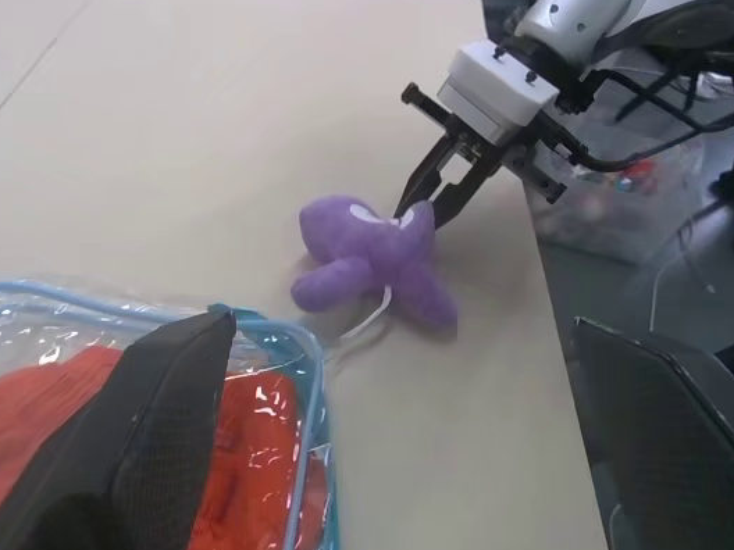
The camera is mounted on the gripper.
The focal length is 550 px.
Estimate the real-world distance between point (469, 268) and point (441, 404). Give it in centimeters. Leave out the unit.
9.7
Estimate the real-world distance between point (599, 13) and point (237, 232). Give it in centimeters. Leave out the unit.
24.3
Estimate the real-world distance between point (263, 163) and point (502, 54). Give it in centimeters. Leave out the unit.
18.2
camera distance: point (502, 54) less than point (237, 232)? Answer yes or no.
yes
depth of point (243, 481)
Give it in centimeters. Leave out the unit.
22.3
Tell me the distance between the camera and point (469, 268). Give it in centimeters. Leave out the unit.
33.6
nearer the camera? point (441, 404) or point (263, 163)
point (441, 404)
how far away is point (599, 13) from the camera in this shot
Give it in centimeters. Leave out the unit.
29.5
